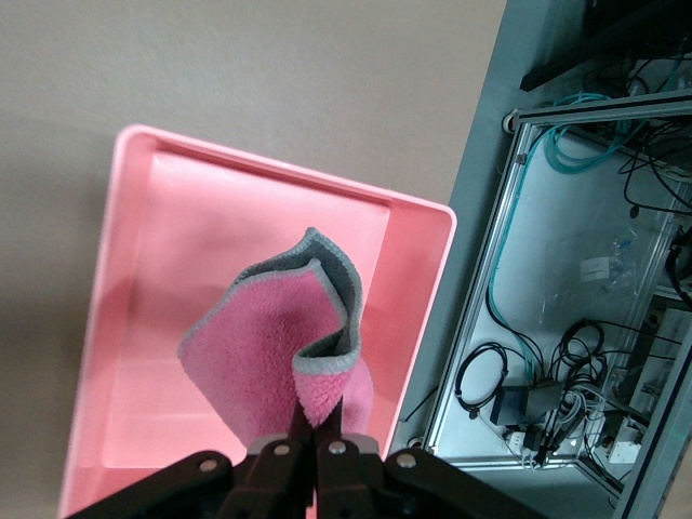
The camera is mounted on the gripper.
I'd like the distance from the camera to the point at <239, 40>. Measure in inches. -> 13.4
Depth reading at the point at <402, 240>? Measure in inches. -> 15.3
Looking at this photo, would you say the point at <642, 463> is nearer to the camera than the point at <608, 382>? Write 1 for yes and 0 for no. -> 1
Which is closer to the camera if you compare the point at <423, 277> and the point at <370, 438>? -> point at <370, 438>
Guess how far the point at <624, 284> is from the lens. Measure in inches. -> 59.0
How far is the point at <642, 463> from the point at <402, 240>? Measure in inches. -> 32.0
